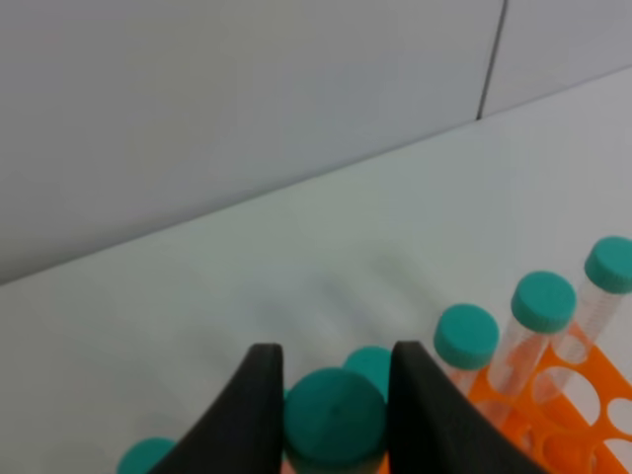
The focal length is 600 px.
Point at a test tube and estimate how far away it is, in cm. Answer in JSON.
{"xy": [466, 335], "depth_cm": 22.8}
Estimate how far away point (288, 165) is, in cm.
43.1
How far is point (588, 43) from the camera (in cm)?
50.5
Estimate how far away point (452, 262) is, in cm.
38.9
